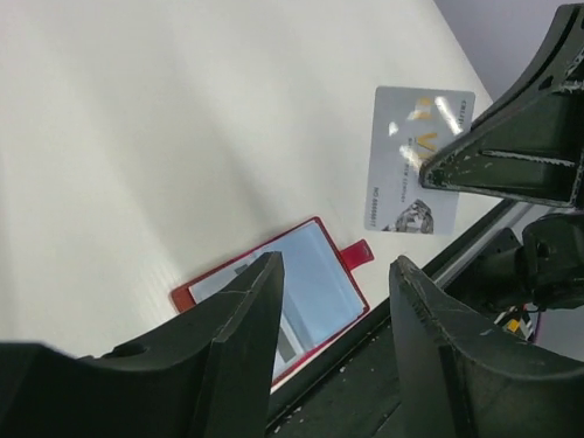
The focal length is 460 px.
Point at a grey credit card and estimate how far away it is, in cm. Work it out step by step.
Position in the image: (416, 120)
Opposite edges: (413, 232), (425, 89)
Span in pixels = sqrt((425 - 413)^2 + (232 - 89)^2) = 144 px
True span: about 8.3 cm
Depth = focal length * true span / span in pixels = 460 * 8.3 / 144 = 26.5 cm
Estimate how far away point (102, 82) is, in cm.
36.7
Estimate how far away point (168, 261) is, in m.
0.349
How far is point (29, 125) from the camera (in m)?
0.326
